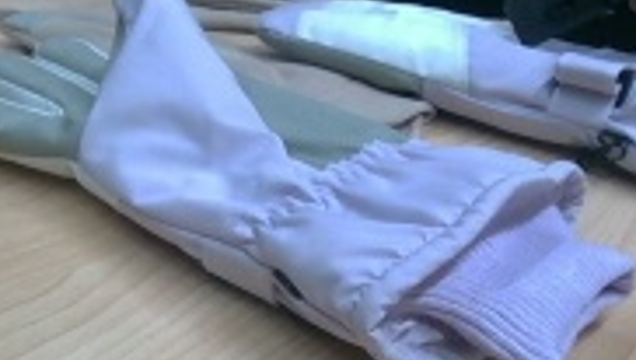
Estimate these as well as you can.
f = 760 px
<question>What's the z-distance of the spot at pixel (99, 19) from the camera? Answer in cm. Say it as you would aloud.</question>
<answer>forty-five centimetres</answer>
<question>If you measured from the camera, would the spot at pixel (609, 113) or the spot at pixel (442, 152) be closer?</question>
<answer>the spot at pixel (442, 152)</answer>
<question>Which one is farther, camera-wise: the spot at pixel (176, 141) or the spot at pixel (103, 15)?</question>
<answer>the spot at pixel (103, 15)</answer>
